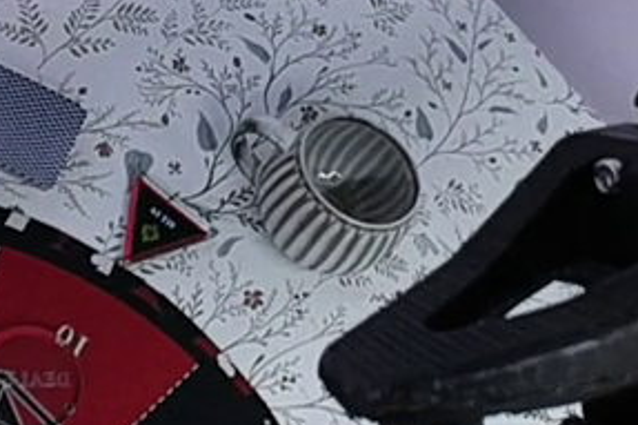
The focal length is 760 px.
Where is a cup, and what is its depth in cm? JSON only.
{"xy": [334, 167], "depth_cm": 49.5}
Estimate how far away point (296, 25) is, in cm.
62.3
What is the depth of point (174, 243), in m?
0.453
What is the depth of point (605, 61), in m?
0.833
